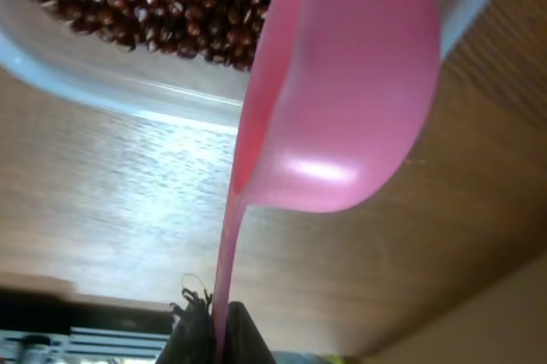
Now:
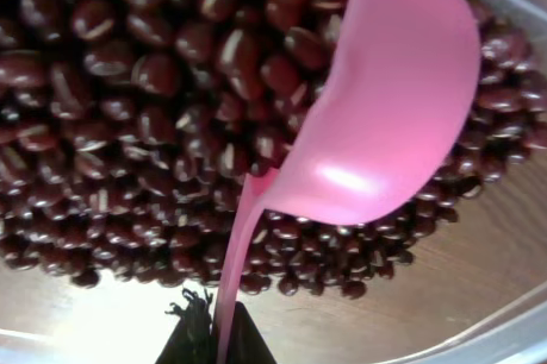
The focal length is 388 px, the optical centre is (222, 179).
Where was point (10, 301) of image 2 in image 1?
[46, 156]
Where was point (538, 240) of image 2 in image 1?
[463, 68]
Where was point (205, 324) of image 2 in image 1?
on the gripper
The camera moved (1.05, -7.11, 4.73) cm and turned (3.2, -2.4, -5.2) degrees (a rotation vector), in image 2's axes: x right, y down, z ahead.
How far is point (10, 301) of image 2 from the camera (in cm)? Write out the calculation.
In image 1: (46, 156)
Lens distortion: small
Without the rotation = (46, 156) rotated by (-3.2, 2.4, 5.2) degrees = (67, 163)
Shift in y = 163 − 301 = -138 px
Pixels from centre = 163 − 179 = -16 px
Depth = (focal length × move down − pixels from centre × move ahead) / shift = (388 × (-7.11) − (-16) × 4.73) / (-138) = (-2758.68 − (-75.68)) / (-138) = -2683 / (-138) = 19.4 cm
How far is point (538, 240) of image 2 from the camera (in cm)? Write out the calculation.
In image 1: (463, 68)
Lens distortion: small
Without the rotation = (463, 68) rotated by (-3.2, 2.4, 5.2) degrees = (491, 112)
Shift in y = 112 − 240 = -128 px
Pixels from centre = 112 − 179 = -67 px
Depth = (focal length × move down − pixels from centre × move ahead) / shift = (388 × (-7.11) − (-67) × 4.73) / (-128) = (-2758.68 − (-316.91)) / (-128) = -2441.77 / (-128) = 19.1 cm
